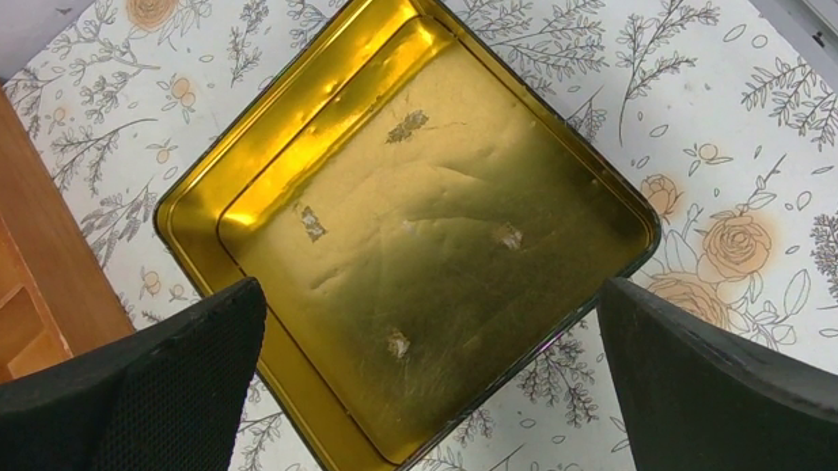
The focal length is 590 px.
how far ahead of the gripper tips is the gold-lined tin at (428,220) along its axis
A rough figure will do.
11 cm

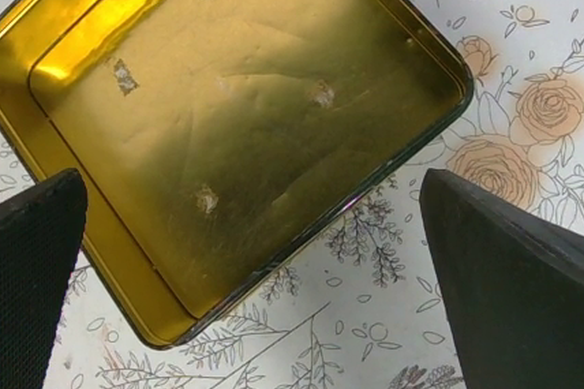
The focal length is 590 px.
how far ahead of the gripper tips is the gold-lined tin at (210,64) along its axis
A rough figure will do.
13 cm

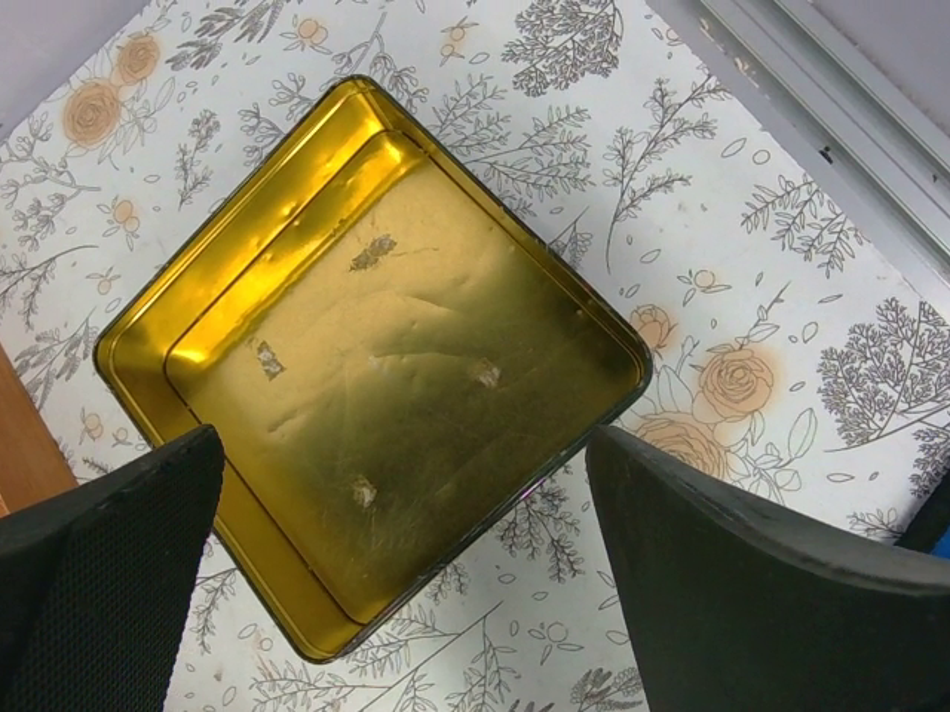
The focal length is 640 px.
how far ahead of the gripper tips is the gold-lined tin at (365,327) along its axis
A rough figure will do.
12 cm

